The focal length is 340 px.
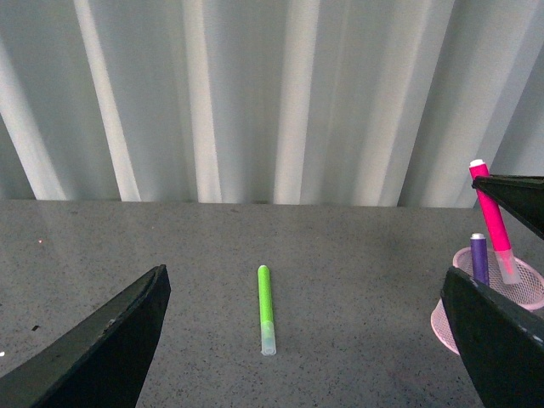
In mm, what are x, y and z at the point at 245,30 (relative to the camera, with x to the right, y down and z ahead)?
(-41, -273, 516)

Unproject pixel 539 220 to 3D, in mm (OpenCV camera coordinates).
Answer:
(185, 8, 232)

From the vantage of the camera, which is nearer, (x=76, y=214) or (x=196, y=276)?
(x=196, y=276)

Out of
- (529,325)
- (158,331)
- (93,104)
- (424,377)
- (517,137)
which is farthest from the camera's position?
(517,137)

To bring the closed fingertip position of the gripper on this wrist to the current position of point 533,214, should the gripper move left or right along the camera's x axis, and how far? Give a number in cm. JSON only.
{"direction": "right", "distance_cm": 17.4}

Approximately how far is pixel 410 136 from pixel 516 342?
0.57 metres

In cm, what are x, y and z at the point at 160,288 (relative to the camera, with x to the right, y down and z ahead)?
(-3.1, 2.2, 9.3)

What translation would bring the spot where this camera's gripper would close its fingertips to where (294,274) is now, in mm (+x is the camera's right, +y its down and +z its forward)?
(24, 74, 395)

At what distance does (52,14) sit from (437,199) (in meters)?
0.74

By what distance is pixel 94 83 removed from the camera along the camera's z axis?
0.52 meters

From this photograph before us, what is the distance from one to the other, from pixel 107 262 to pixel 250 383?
28.9cm

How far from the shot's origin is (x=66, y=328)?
0.40 meters

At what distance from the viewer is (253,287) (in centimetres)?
46.9

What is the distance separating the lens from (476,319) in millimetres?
84

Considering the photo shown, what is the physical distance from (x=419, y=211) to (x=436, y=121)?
17.1cm

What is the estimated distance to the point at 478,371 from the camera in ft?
0.28

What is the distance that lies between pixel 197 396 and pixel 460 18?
0.63 m

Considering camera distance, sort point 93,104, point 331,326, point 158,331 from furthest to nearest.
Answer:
point 93,104, point 331,326, point 158,331

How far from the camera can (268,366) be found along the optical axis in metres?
0.37

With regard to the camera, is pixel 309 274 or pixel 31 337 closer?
pixel 31 337

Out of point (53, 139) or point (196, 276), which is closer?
point (196, 276)

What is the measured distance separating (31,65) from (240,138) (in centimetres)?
34.4

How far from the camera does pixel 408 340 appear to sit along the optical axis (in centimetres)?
40.6

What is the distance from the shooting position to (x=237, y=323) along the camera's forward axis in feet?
1.37

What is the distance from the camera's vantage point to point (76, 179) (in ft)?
2.14

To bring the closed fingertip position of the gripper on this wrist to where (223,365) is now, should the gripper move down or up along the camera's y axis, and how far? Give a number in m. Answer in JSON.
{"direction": "down", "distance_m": 0.150}

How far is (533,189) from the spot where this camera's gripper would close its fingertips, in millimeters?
218
